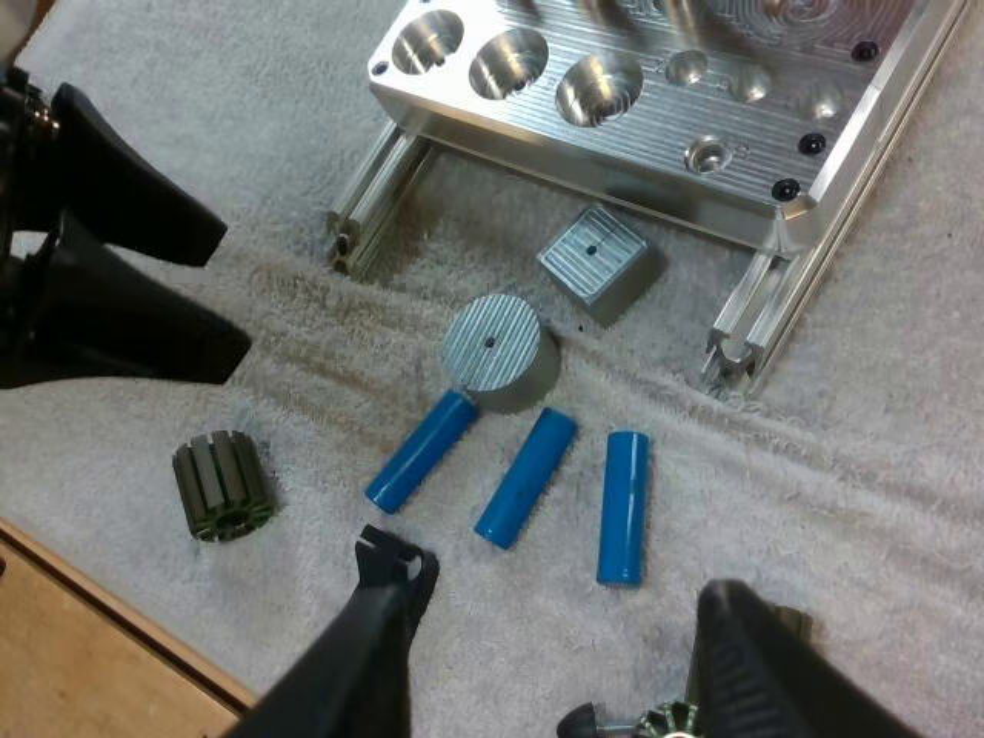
The round metal disc at (500, 354) has a width of 4.7 centimetres.
Along the camera's viewing axis, the round metal disc at (500, 354) is 42.4 centimetres out.
